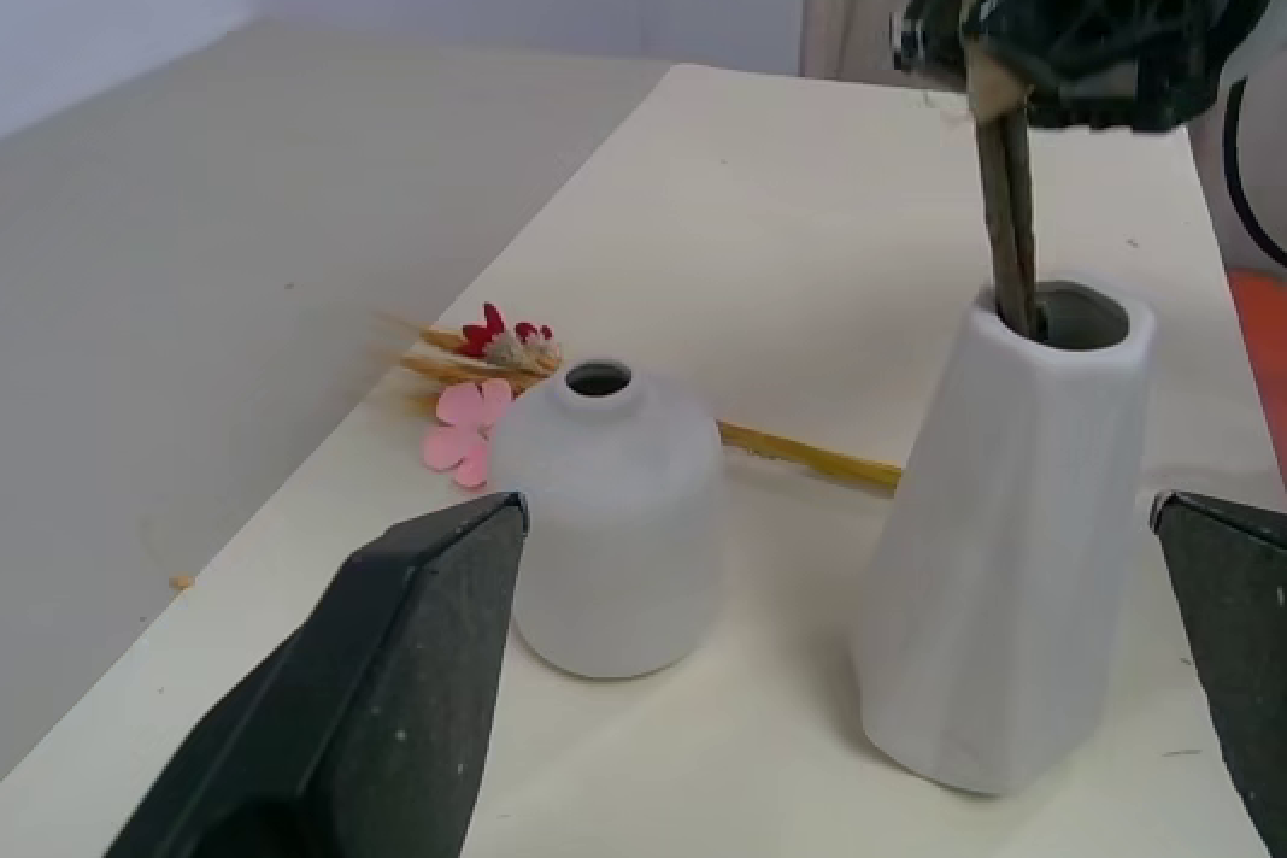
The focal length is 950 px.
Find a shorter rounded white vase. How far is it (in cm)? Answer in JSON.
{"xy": [610, 449], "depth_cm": 23.6}
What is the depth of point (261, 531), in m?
0.325
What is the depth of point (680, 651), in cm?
28.1
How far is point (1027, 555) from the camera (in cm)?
20.4
